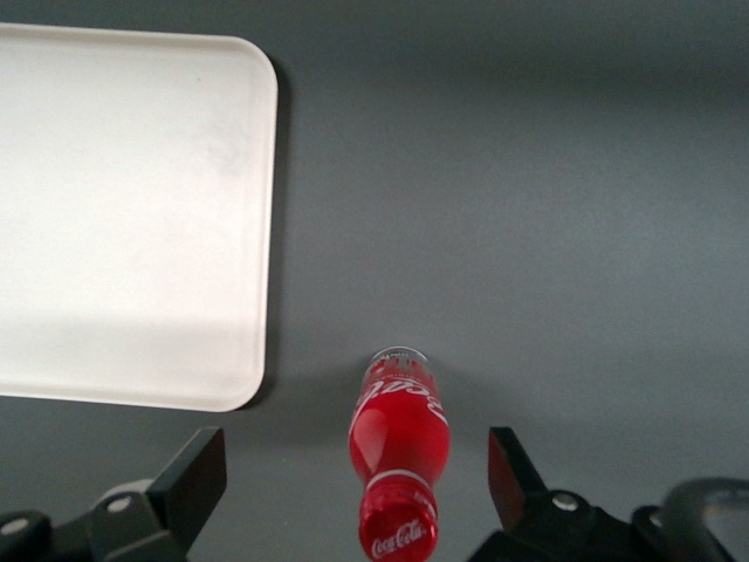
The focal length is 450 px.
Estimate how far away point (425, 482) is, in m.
0.172
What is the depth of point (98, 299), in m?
0.334
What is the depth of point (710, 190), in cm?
32.2
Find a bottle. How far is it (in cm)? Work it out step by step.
Pixel: (399, 433)
Edges: (350, 454), (447, 454)
Apparent size = 447 - 350 = 97 px
True size ≈ 4.5 cm
Depth = focal length * true size / apparent size = 450 * 4.5 / 97 = 20.9 cm
